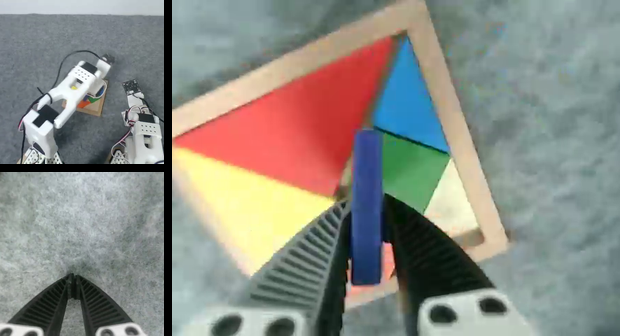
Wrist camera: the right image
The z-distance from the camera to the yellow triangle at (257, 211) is 15.1 centimetres.
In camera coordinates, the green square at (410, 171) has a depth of 14.1 centimetres.
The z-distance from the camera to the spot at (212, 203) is 15.0 centimetres.
